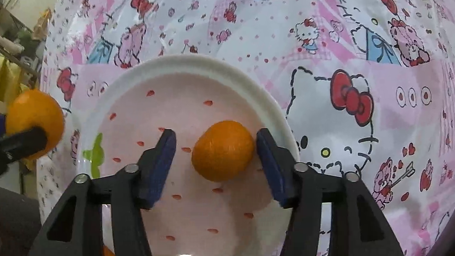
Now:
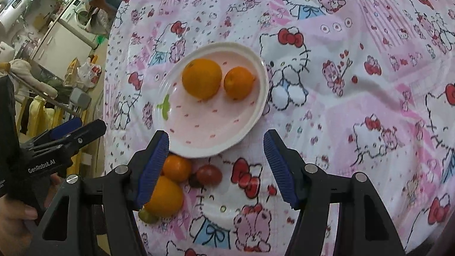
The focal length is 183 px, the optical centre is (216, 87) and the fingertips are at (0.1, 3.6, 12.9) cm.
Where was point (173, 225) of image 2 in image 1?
out of view
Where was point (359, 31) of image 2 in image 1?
[436, 119]
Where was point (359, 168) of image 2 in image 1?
out of view
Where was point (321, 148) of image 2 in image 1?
out of view
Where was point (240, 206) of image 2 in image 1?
out of view
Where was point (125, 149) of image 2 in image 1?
[53, 187]
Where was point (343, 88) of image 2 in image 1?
[387, 204]
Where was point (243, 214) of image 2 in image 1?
out of view
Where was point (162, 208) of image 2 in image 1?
out of view
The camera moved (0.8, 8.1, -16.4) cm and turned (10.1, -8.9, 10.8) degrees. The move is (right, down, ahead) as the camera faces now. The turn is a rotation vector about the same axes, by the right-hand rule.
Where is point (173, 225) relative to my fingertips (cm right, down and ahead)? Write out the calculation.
Same point in image 1: out of view, so can't triangulate
Depth by eye: about 19.9 cm
Right of the camera: about -6.1 cm
Down from the camera: about 19.5 cm
From the fingertips = (right, down, depth) - fingertips = (-6.1, 19.5, 19.9) - (0.1, 3.6, 12.9) = (-6.2, 15.9, 7.0) cm
Between the fingers? no
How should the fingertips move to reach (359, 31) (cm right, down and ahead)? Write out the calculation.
Same point in image 1: (436, 119)
Lens distortion: too large to triangulate
Depth by eye: about 19.9 cm
Right of the camera: about 21.3 cm
Down from the camera: about -8.2 cm
From the fingertips = (right, down, depth) - fingertips = (21.3, -8.2, 19.9) - (0.1, 3.6, 12.9) = (21.2, -11.8, 7.0) cm
Between the fingers? no
